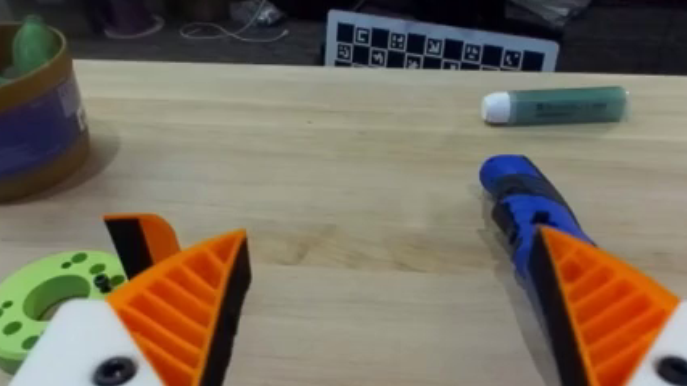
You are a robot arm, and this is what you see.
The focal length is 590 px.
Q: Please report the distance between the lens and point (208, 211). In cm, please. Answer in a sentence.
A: Its depth is about 46.3 centimeters.
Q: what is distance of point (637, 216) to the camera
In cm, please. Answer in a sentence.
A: It's roughly 43.2 centimeters from the lens.
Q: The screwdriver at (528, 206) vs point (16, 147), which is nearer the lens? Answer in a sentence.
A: The screwdriver at (528, 206) is in front.
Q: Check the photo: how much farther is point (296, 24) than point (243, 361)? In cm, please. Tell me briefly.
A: by 278.4 centimeters
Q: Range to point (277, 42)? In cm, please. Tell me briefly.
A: Roughly 296.5 centimeters from the viewpoint.
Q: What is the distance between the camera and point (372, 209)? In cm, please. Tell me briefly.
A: Close to 45.5 centimeters.
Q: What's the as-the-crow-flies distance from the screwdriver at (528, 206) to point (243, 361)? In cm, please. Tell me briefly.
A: Close to 20.9 centimeters.
